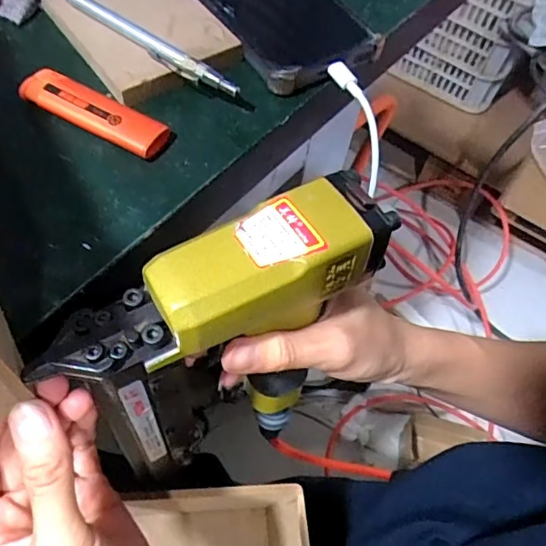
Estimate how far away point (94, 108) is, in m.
0.272
